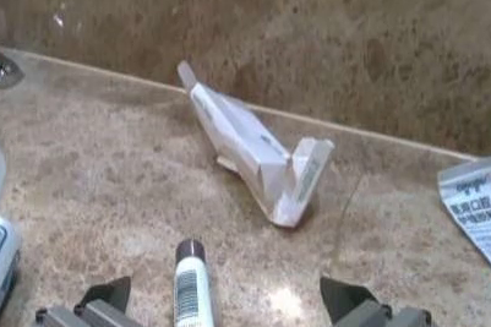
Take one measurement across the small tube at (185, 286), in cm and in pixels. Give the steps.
Actual size ≈ 2.1 cm
Edges: (174, 287), (208, 285)
Size in the image = √((208 − 174)² + (287 − 285)²) = 34 px
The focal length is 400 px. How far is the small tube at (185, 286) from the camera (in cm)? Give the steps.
Distance = focal length × actual size / size in the image = 400 × 2.1 / 34 = 24.7 cm
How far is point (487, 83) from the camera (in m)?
0.322
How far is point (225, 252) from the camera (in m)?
0.292
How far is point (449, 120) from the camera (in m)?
0.346
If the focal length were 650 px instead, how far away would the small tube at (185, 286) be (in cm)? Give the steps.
Distance = focal length × actual size / size in the image = 650 × 2.1 / 34 = 40.1 cm
